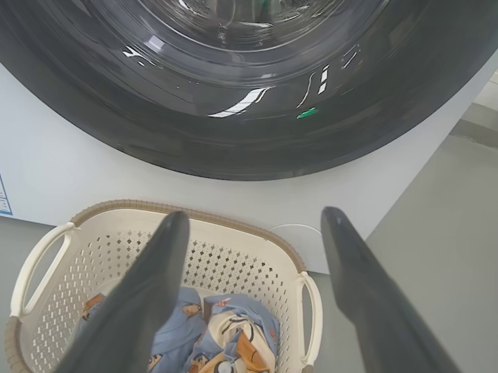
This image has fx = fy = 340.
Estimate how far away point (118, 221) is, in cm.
43.4
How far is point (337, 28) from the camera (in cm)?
33.6
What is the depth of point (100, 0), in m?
0.312
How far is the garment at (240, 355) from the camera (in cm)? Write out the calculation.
Real size: about 9.8 cm
Endpoints: (192, 350), (275, 360)
Size in the image = sqrt((275 - 192)^2 + (360 - 350)^2) = 84 px
Distance = focal length * real size / size in the image = 340 * 9.8 / 84 = 39.7 cm
